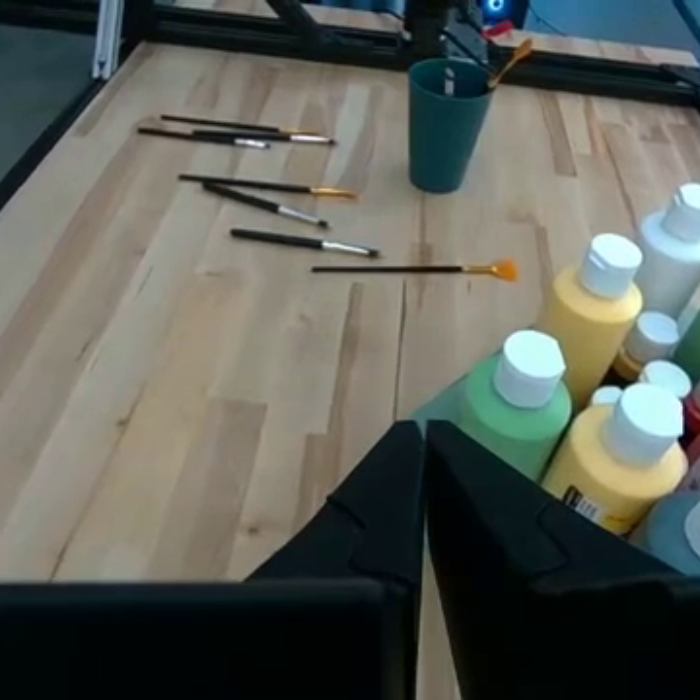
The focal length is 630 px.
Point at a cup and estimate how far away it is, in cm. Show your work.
Position in the image: (446, 115)
Endpoints: (450, 59), (450, 191)
Size in pixels = 191 - 59 = 132 px
Physical size ≈ 12.0 cm
Depth = focal length * physical size / size in pixels = 630 * 12.0 / 132 = 57.3 cm
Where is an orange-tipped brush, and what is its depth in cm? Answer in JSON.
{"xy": [502, 269], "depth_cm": 55.8}
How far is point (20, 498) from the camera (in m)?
0.376
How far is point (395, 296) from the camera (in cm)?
52.2
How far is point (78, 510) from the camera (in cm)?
37.5
